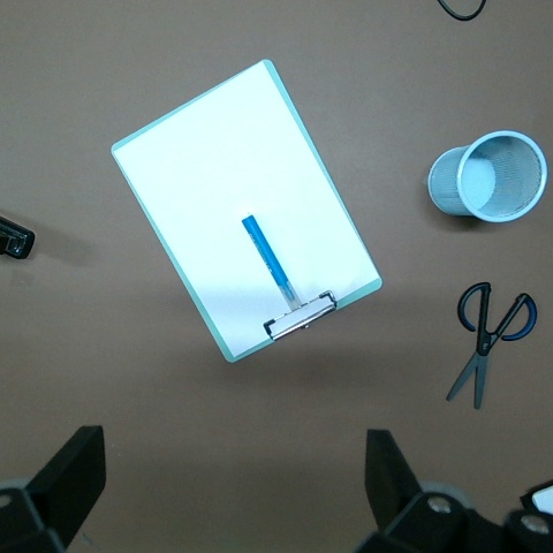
Input: wrist cam says up or down from the gripper's centerline for the blue marker at pixel [251, 227]?
Output: up
Input: Seen from my wrist camera, is the clipboard at pixel [232, 158] above or below my line, and how far?
Output: 6.3 inches up
Input: The clipboard at pixel [232, 158] - right of the hand or not? (yes/no)
Output: no
Input: How far in the gripper's pointing direction does the clipboard at pixel [232, 158] lie beyond the fingertips?
Output: ~15.8 inches
Input: if the hand moves 40 inches straight ahead, does it still fall short of the blue marker at pixel [251, 227]
(yes/no)
Output: no
